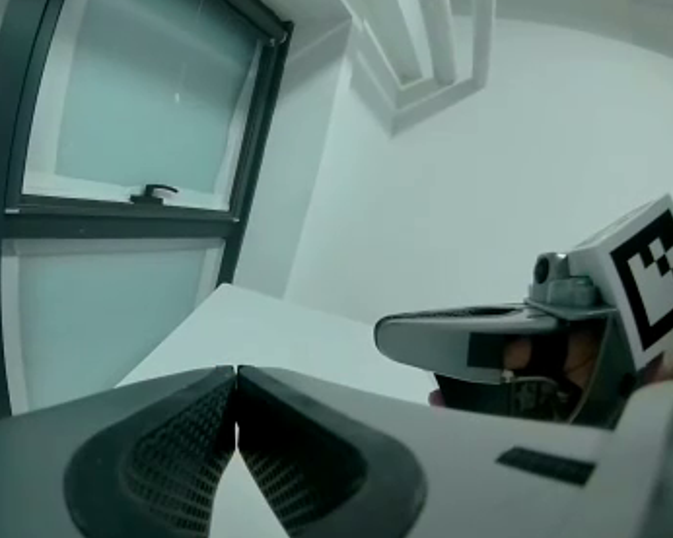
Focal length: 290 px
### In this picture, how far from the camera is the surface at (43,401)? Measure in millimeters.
Around 635 mm.

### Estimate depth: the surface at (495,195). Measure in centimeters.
Roughly 169.7 cm from the viewpoint.

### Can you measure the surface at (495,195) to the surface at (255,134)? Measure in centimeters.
Around 139.8 cm, point to point.

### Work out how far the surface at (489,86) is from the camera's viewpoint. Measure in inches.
It's roughly 63.6 in from the lens.

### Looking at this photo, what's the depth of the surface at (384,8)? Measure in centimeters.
105.8 cm from the camera.

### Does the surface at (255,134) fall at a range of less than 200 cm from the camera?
yes

